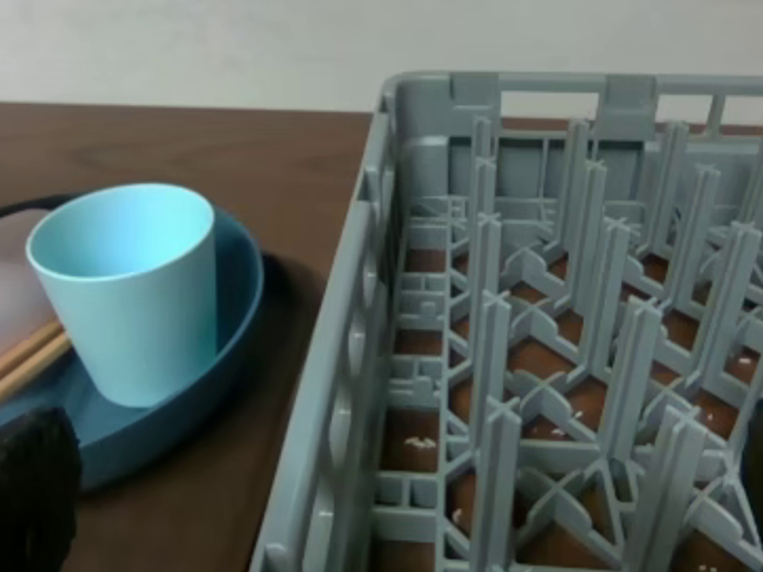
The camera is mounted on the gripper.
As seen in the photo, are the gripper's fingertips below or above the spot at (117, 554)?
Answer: Above
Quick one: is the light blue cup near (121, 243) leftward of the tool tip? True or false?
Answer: True
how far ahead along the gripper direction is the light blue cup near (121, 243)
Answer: Around 208 millimeters
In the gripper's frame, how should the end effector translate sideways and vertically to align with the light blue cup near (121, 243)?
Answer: 128 millimeters left; 74 millimeters down
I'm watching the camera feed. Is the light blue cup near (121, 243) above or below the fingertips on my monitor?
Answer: Above
